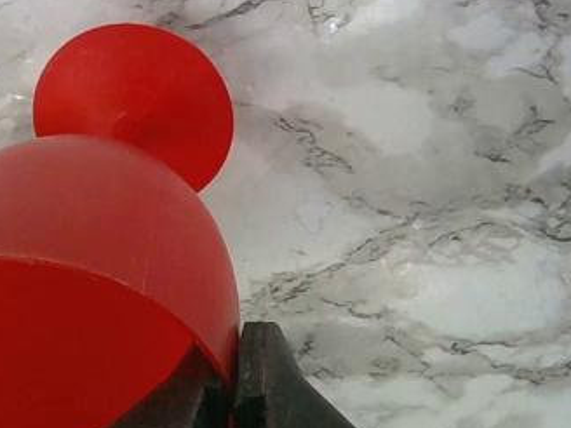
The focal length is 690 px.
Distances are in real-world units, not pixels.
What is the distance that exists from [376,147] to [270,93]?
0.172ft

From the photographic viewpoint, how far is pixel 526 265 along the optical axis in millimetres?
323

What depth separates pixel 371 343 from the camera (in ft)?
1.08

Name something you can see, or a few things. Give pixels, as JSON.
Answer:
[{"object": "red glass", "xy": [7, 296]}]

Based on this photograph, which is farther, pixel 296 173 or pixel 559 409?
pixel 559 409

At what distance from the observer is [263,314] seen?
0.33m

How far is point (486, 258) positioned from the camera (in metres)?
0.32

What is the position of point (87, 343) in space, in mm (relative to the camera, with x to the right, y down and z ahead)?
(-46, 30, 158)

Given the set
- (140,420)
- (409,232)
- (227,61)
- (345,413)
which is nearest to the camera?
(140,420)

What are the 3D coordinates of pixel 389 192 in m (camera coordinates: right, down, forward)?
(0.047, -0.010, 0.312)

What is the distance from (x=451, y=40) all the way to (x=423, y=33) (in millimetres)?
12

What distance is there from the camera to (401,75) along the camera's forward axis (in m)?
0.30

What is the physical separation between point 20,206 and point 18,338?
43 millimetres

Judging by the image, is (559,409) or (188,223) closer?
(188,223)

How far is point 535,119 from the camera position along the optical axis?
30.5cm

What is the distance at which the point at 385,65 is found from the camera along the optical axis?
297 mm

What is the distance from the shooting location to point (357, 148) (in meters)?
0.31

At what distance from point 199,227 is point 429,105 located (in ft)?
0.60
